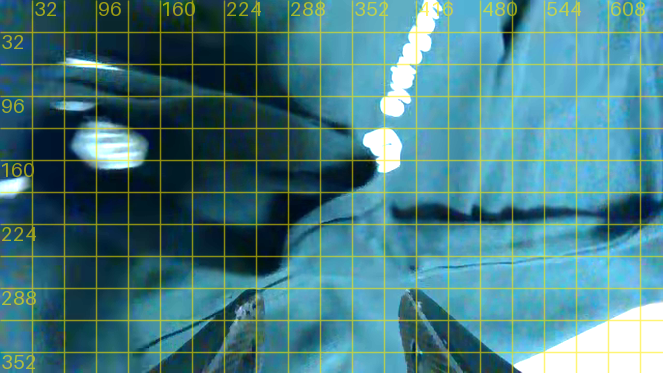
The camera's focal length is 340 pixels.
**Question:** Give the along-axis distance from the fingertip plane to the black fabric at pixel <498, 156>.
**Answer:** 0.153 m

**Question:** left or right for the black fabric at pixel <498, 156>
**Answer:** right

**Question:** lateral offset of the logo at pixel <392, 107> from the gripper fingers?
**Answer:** right 0.033 m

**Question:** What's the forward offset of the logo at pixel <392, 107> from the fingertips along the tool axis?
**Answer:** 0.119 m

